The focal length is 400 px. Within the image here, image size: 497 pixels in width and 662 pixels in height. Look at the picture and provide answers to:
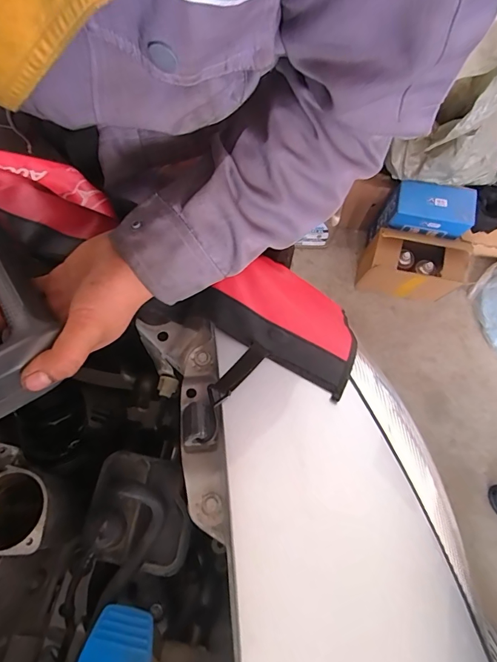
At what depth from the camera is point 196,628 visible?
446mm

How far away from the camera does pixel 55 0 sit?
0.561ft

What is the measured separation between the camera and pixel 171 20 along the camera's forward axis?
0.174 meters

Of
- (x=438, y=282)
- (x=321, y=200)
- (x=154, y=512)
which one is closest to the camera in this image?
(x=321, y=200)

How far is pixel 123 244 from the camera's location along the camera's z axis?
302 mm

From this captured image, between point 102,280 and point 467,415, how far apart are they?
130.2cm

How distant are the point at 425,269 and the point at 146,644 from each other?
119.2 centimetres

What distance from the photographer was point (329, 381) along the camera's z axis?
0.384 m

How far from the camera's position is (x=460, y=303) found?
55.22 inches

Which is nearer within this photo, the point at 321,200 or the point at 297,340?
the point at 321,200

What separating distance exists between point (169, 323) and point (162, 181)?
0.497 ft

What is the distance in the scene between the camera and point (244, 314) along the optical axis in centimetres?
41.3

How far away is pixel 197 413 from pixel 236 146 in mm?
221

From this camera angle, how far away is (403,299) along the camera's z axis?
1368 millimetres

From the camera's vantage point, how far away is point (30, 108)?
0.842 ft

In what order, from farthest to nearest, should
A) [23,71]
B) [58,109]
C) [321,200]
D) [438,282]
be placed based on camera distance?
1. [438,282]
2. [321,200]
3. [58,109]
4. [23,71]

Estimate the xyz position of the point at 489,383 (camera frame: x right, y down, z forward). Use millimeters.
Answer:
(766, 164, 1300)

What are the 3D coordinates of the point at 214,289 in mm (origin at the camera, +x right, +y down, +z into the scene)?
(-36, -45, 422)

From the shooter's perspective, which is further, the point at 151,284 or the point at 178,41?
the point at 151,284

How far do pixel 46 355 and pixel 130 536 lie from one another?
0.209 m

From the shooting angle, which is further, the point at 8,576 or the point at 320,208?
the point at 8,576

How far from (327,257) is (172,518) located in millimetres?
1198

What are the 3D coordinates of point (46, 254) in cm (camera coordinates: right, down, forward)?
(-23.2, -8.9, 45.6)
